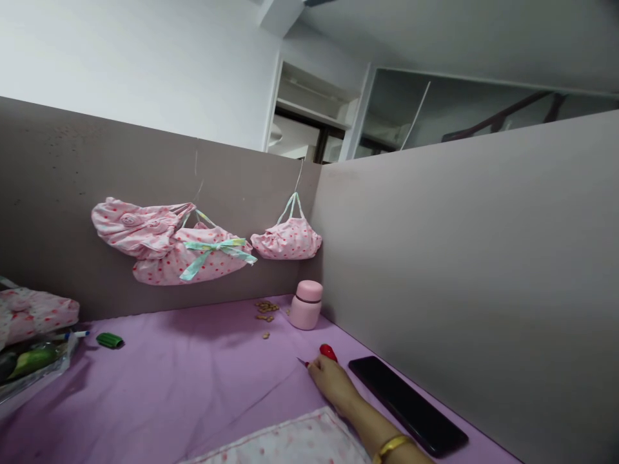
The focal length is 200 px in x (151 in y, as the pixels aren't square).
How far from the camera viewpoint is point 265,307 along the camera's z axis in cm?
62.1

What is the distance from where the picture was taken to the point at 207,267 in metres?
0.390

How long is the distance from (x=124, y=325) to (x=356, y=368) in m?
0.551

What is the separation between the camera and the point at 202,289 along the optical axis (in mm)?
543

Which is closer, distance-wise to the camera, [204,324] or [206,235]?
[206,235]

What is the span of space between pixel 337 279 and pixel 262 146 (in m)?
2.084

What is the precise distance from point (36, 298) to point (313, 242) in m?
0.648

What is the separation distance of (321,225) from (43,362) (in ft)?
2.320

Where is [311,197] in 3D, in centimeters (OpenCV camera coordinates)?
(0.2, -15.0, 69.2)

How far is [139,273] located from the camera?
33.9 centimetres

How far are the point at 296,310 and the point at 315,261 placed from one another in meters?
0.209

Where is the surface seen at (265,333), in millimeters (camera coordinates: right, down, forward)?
(-113, 346, 501)

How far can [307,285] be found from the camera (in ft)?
1.833

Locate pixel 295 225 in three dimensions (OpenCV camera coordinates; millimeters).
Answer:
(-41, -23, 566)

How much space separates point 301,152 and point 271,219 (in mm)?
5282

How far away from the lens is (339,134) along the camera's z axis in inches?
118.93

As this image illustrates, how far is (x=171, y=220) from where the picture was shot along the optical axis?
37.3cm

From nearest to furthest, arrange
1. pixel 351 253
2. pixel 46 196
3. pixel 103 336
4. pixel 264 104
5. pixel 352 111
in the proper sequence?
1. pixel 46 196
2. pixel 103 336
3. pixel 351 253
4. pixel 264 104
5. pixel 352 111

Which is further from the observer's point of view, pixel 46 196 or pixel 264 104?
pixel 264 104

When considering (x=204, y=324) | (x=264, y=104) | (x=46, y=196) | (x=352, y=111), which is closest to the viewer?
(x=46, y=196)

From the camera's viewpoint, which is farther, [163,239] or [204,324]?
[204,324]

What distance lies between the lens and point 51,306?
27.8 centimetres

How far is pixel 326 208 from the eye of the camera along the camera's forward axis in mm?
639
